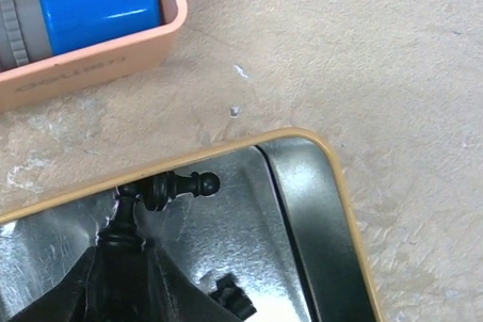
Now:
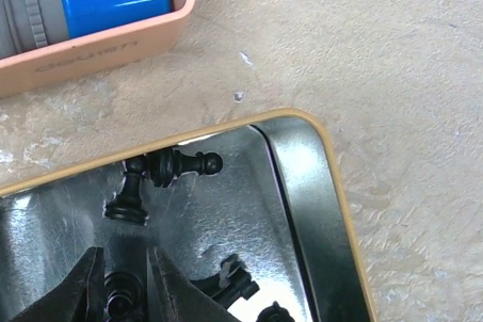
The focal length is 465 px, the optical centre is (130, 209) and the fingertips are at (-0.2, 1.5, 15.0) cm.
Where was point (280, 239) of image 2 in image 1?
[283, 262]
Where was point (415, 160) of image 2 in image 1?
[421, 174]
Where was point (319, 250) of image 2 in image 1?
[324, 271]
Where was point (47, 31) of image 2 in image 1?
[28, 47]
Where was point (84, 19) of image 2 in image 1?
[68, 34]
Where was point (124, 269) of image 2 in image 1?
[119, 298]
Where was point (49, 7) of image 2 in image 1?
[29, 22]
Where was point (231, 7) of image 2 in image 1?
[225, 18]
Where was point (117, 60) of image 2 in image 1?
[105, 76]
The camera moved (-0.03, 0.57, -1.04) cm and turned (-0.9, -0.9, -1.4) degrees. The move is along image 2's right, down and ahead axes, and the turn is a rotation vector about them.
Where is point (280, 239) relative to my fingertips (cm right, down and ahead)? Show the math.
In image 1: (283, 262)
Lens distortion: small
With the camera's turn undone = (283, 262) rotated by (0.9, 0.9, 1.4) degrees = (290, 259)
Parallax in y = 259 − 239 = 20 px
Pixels from centre = 259 − 209 = 50 px
Depth = (focal length × move down − pixels from centre × move ahead) / parallax = (465 × 0.57 − 50 × (-1.04)) / 20 = (265.05 − (-52)) / 20 = 317.05 / 20 = 15.9 cm
Right of the camera = (x − centre x) × depth / focal length = (280 − 130) × 15.9 / 465 = 5.1 cm
Down from the camera = (y − centre y) × depth / focal length = (239 − 209) × 15.9 / 465 = 1.0 cm
Offset = (right, down, depth) − fingertips = (5.1, 1.0, 15.9) − (-0.2, 1.5, 15.0) = (5.3, -0.5, 0.9) cm
Is that point where the fingertips would close? no
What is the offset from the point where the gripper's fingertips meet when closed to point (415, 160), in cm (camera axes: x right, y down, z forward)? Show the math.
In image 1: (421, 174)
Lens distortion: small
With the camera's turn undone = (421, 174) rotated by (0.9, 0.9, 1.4) degrees = (432, 174)
Parallax in x = 432 − 415 = 17 px
Pixels from centre = 432 − 130 = 302 px
Depth = (focal length × move right − pixels from centre × move ahead) / parallax = (465 × (-0.03) − 302 × (-1.04)) / 17 = (-13.95 − (-314.08)) / 17 = 300.13 / 17 = 17.7 cm
Right of the camera = (x − centre x) × depth / focal length = (415 − 130) × 17.7 / 465 = 10.8 cm
Down from the camera = (y − centre y) × depth / focal length = (160 − 209) × 17.7 / 465 = -1.9 cm
Offset = (right, down, depth) − fingertips = (10.8, -1.9, 17.7) − (-0.2, 1.5, 15.0) = (11.0, -3.4, 2.7) cm
Is that point where the fingertips would close? no
